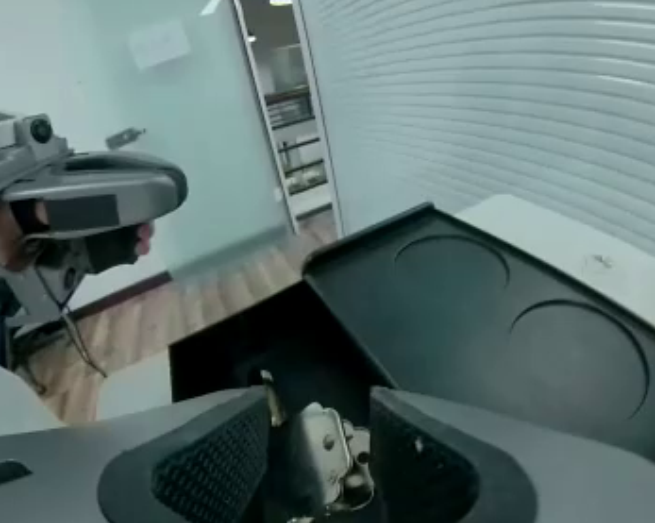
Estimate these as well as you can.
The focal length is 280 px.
In terms of distance to the camera, which is greater: the spot at column 440, row 301 or the spot at column 259, row 168? the spot at column 259, row 168
Quick one: the spot at column 248, row 240 nearer the lens than the spot at column 521, row 338? (yes/no) no
Please compute the straight-line distance between the spot at column 365, row 127 and the spot at column 287, row 53. 1.61 meters
